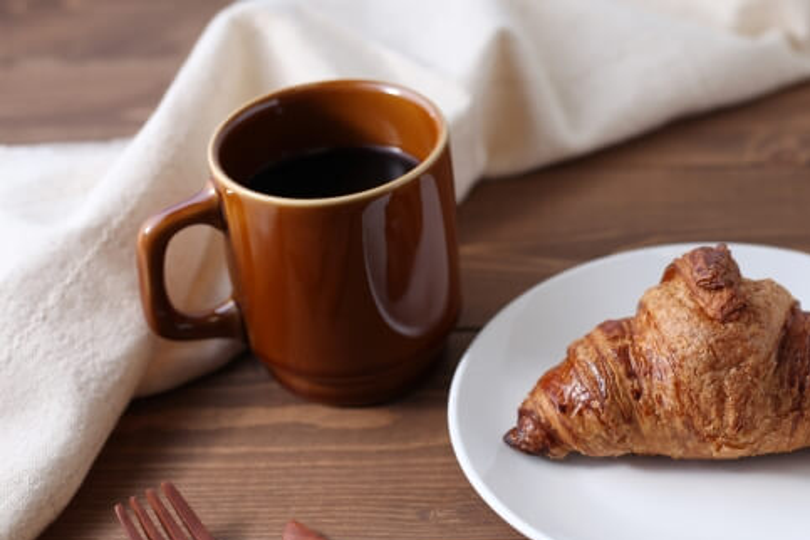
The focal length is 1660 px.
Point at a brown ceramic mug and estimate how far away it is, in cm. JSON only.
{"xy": [326, 249], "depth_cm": 54.0}
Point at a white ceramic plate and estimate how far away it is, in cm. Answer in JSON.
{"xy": [720, 497], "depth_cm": 52.6}
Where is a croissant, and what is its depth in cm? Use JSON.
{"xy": [718, 379], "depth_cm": 51.8}
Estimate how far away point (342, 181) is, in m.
0.586
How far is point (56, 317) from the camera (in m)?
0.577
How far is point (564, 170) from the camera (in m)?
0.720
